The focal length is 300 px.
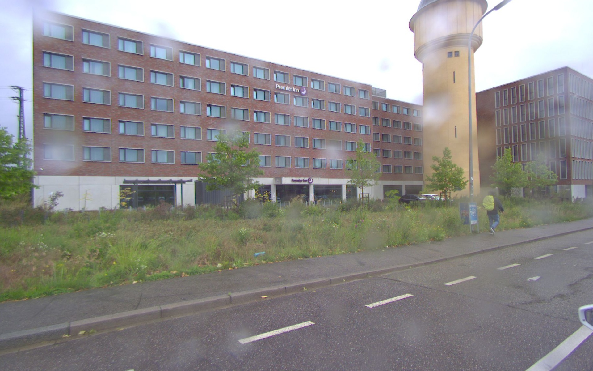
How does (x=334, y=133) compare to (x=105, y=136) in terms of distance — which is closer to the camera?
(x=105, y=136)

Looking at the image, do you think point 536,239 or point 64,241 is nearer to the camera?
point 64,241

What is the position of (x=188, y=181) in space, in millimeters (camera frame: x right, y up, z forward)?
(-13617, 798, 37683)

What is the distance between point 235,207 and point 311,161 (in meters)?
31.7

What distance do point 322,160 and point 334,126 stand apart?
6.05 m

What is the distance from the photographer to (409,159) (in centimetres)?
6537

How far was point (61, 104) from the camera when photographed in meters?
31.3

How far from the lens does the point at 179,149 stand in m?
37.3

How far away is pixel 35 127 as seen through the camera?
30.2 meters

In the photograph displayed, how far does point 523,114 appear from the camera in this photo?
177 feet

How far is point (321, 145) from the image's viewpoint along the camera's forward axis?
4847 cm

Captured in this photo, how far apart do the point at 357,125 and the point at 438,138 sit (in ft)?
45.3

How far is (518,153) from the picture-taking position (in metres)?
54.7

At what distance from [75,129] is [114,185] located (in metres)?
6.71

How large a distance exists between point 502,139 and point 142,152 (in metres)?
60.7

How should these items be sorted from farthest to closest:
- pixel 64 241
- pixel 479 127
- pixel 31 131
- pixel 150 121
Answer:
pixel 479 127
pixel 150 121
pixel 31 131
pixel 64 241

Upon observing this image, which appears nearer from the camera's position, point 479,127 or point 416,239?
point 416,239

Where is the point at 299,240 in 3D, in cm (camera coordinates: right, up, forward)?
(1, -159, 948)

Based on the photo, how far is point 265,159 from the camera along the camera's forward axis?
142 feet

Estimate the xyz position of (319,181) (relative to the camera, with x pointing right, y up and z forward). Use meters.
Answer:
(3.34, 0.93, 48.09)

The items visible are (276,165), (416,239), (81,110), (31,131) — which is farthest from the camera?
(276,165)

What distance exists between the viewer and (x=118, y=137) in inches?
1332

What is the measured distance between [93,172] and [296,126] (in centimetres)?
2662
